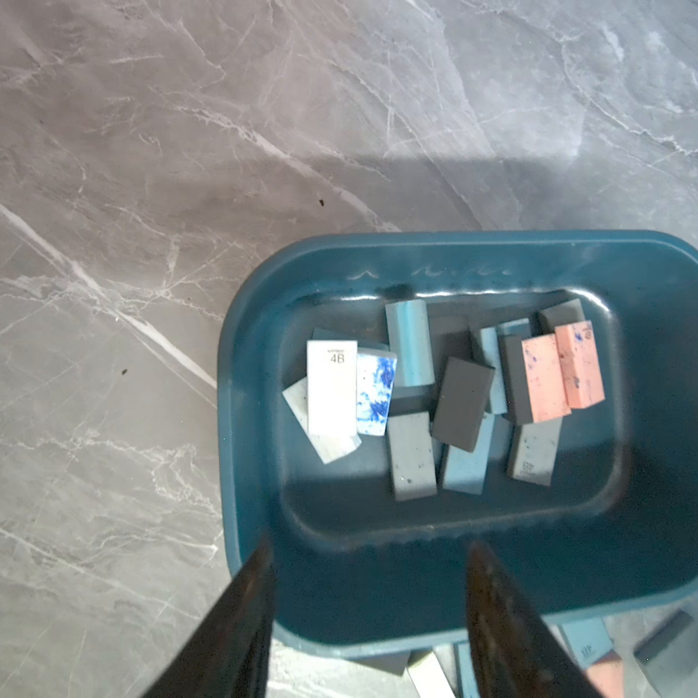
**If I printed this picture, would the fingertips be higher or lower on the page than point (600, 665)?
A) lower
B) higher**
B

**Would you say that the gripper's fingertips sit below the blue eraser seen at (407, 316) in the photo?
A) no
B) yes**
B

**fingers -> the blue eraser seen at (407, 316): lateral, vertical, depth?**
right by 0.7 inches, up by 0.2 inches and forward by 5.3 inches

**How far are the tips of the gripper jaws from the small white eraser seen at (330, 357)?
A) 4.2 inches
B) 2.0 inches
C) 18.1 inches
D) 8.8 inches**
A

